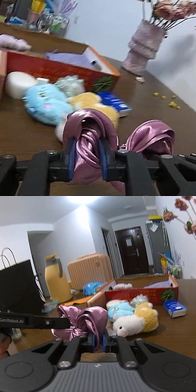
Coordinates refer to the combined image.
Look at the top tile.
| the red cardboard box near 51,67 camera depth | 0.424 meters. |
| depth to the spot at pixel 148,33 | 0.815 meters. |
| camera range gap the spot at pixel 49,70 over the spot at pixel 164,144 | 0.253 meters. |
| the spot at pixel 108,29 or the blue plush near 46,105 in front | The blue plush near 46,105. |
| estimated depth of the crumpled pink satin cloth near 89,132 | 0.154 meters. |
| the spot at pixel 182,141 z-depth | 0.521 meters. |
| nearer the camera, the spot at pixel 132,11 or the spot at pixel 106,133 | The spot at pixel 106,133. |
